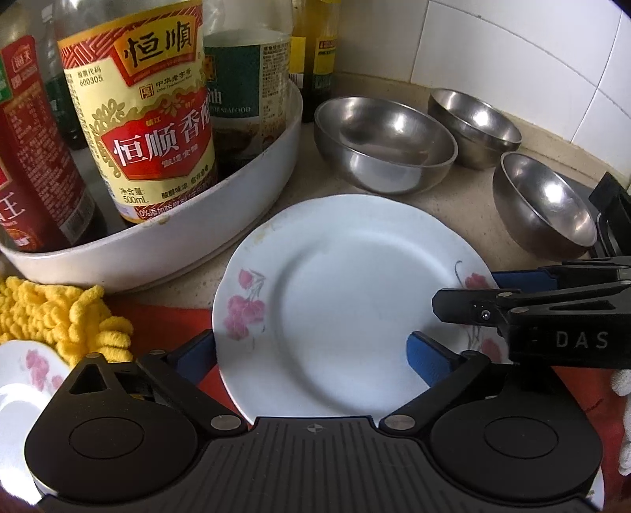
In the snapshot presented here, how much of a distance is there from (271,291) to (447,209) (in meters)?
0.161

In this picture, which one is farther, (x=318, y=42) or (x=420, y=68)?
(x=420, y=68)

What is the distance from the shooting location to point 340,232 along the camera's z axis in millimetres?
187

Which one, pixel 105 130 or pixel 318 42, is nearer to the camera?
pixel 105 130

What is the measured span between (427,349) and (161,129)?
0.460ft

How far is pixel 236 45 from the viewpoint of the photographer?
11.5 cm

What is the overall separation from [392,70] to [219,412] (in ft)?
1.221

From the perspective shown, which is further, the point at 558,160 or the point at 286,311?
the point at 558,160

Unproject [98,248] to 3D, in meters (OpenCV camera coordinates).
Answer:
(-0.100, -0.008, 0.110)

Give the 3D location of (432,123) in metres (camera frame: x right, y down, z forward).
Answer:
(0.105, -0.126, 0.226)

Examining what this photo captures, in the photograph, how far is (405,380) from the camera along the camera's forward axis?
5.52 inches

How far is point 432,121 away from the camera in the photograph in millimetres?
226

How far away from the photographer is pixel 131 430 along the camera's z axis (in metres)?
0.050

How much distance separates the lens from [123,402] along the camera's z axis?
5.9 cm

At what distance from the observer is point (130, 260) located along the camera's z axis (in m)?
0.124

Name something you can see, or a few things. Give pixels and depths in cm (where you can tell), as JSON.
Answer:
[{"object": "round white china plate", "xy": [335, 308], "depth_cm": 16.1}, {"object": "round white tray", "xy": [178, 237], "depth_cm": 13.4}, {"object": "nubby yellow chenille cloth", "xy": [59, 312]}, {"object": "vinegar bottle", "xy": [150, 118], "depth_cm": 8.7}, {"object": "red mat", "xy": [166, 320], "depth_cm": 14.8}]

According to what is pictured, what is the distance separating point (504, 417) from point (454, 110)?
0.330m

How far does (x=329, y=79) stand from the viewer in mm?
263
